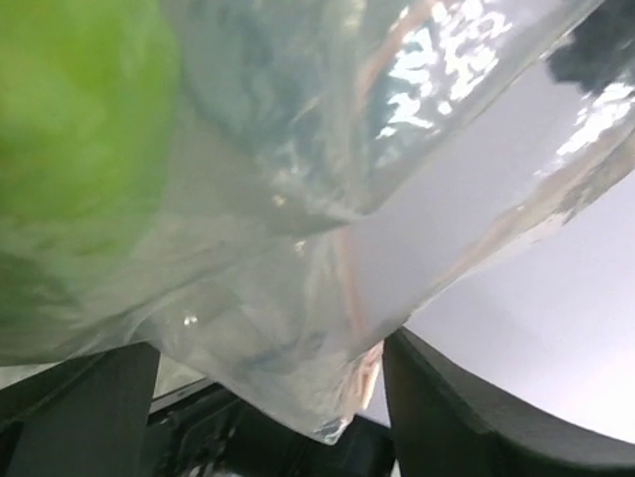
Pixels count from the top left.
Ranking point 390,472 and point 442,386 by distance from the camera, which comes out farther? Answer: point 390,472
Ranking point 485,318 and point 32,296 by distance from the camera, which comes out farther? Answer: point 485,318
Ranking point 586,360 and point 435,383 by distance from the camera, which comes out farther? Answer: point 586,360
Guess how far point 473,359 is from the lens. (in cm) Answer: 69.0
